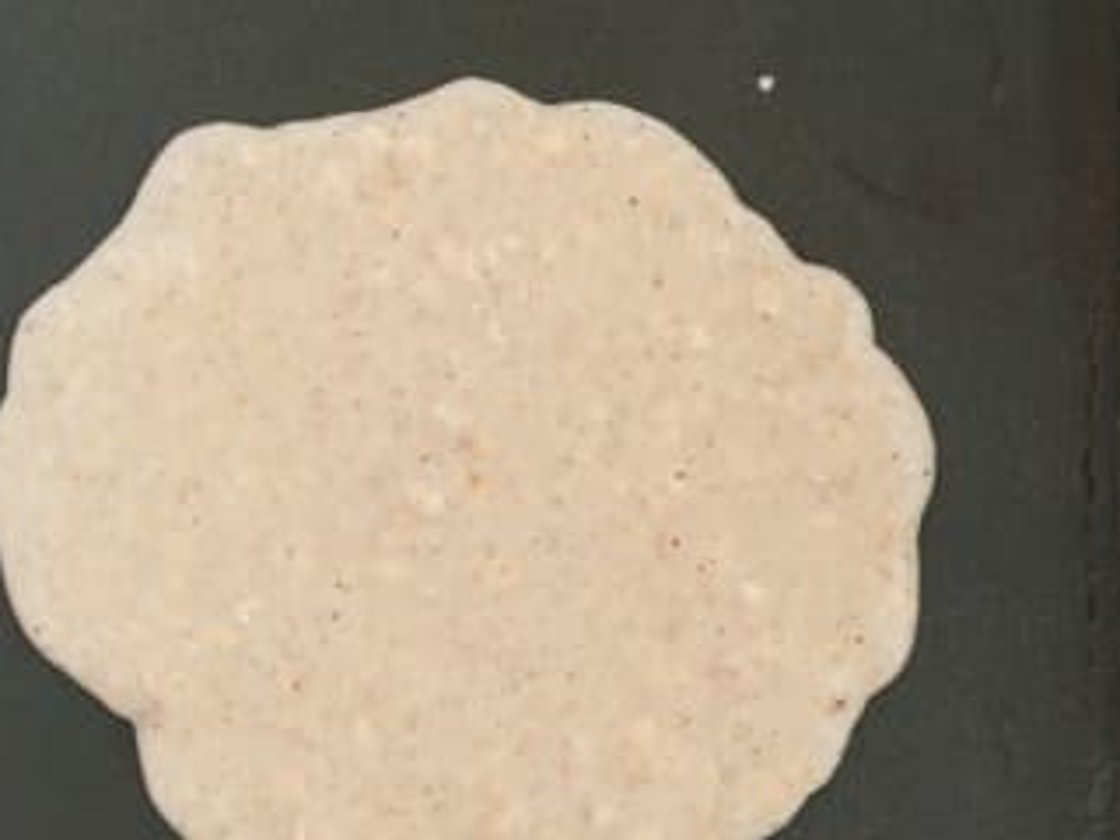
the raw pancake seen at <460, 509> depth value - 634 mm
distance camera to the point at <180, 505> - 635 mm
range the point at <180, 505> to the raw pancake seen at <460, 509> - 39 mm
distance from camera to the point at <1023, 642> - 633 mm
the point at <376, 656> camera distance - 635 mm
